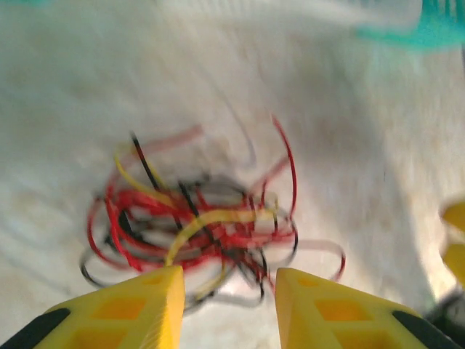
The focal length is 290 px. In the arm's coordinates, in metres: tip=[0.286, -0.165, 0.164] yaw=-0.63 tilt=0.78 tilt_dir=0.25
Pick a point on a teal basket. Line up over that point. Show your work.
Teal basket: at (439, 29)
Spot straight below the gripper: (133, 244)
Offset right in the image ≈ 0.310 m
Offset up in the image ≈ 0.228 m
Image right, in the arm's axes = (cos(yaw), sin(yaw)) = (cos(-0.63), sin(-0.63)) = (0.808, -0.589)
Image up, in the arm's axes = (-sin(yaw), cos(yaw)) = (0.589, 0.808)
Move = offset right * image right + offset up * image up = 0.310 * (0.808, -0.589) + 0.228 * (0.589, 0.808) = (0.385, 0.002) m
Target = tip + move = (0.286, -0.165) + (0.385, 0.002) = (0.671, -0.163) m
Distance to move = sqrt(0.385^2 + 0.002^2) = 0.385 m
Lined up to begin with (within 0.02 m)? 0.385 >= 0.02, so no
